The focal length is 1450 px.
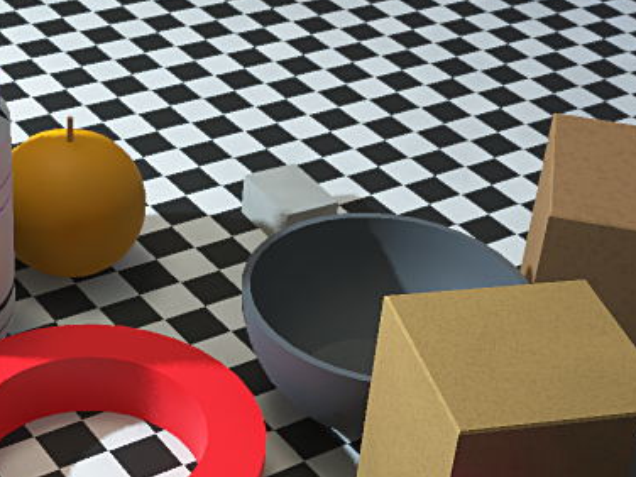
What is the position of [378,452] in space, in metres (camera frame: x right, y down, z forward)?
(0.018, 0.065, 0.442)

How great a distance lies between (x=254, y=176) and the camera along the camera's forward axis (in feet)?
2.030

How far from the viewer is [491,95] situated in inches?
29.43

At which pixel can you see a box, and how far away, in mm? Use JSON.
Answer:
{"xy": [498, 428], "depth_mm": 380}

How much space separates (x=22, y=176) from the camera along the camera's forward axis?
544mm

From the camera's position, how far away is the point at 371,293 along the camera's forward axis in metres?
0.555

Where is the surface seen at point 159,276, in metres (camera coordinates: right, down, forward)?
(-0.064, 0.015, 0.581)

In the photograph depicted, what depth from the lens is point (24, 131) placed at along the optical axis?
670mm

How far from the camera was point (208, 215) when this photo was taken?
2.046 ft

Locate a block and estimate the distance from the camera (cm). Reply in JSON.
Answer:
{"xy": [285, 198], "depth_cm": 60.6}

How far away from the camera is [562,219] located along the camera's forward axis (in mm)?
502

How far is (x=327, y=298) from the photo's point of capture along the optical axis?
550 mm
